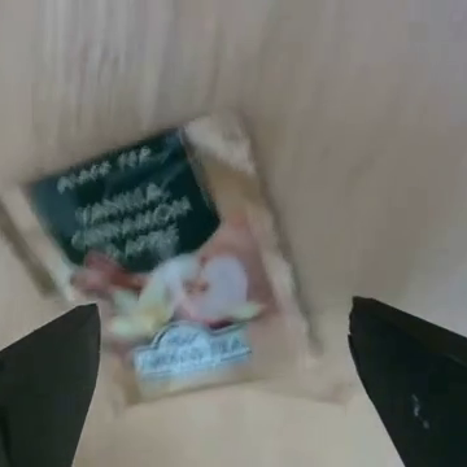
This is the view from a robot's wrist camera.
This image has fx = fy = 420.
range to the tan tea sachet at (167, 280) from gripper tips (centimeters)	1.7
